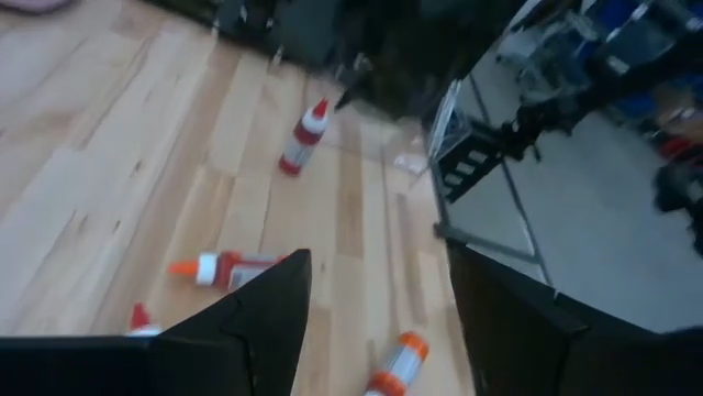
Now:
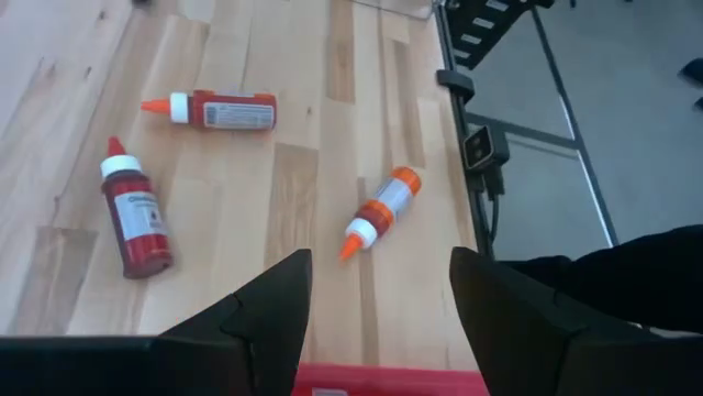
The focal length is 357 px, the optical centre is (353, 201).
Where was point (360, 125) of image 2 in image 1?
[369, 281]
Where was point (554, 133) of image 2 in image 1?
[516, 248]
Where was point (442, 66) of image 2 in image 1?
[438, 219]
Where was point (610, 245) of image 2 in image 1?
hidden
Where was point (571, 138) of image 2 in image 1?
[531, 253]
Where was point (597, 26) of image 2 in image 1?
[545, 154]
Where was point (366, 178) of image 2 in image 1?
[375, 340]
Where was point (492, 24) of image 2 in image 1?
[472, 170]
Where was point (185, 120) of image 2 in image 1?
[210, 282]
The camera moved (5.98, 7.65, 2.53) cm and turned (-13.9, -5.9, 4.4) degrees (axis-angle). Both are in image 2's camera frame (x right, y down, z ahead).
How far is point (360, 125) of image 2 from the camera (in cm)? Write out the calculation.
In image 1: (369, 281)
Lens distortion: small
Corrected for the turn = (369, 281) rotated by (13.9, 5.9, -4.4) degrees = (408, 191)
Shift in y = 191 - 125 = 66 px
Pixels from centre = 191 - 201 = -10 px
Depth = (focal length · move down - pixels from centre · move ahead) / shift = (357 · 7.65 - (-10) · 2.53) / 66 = (2731.05 - (-25.3)) / 66 = 2756.35 / 66 = 41.8 cm
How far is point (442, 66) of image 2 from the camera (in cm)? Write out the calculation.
In image 1: (438, 219)
Lens distortion: small
Corrected for the turn = (438, 219) rotated by (13.9, 5.9, -4.4) degrees = (478, 122)
Shift in y = 122 - 66 = 56 px
Pixels from centre = 122 - 201 = -79 px
Depth = (focal length · move down - pixels from centre · move ahead) / shift = (357 · 7.65 - (-79) · 2.53) / 56 = (2731.05 - (-199.87)) / 56 = 2930.92 / 56 = 52.3 cm
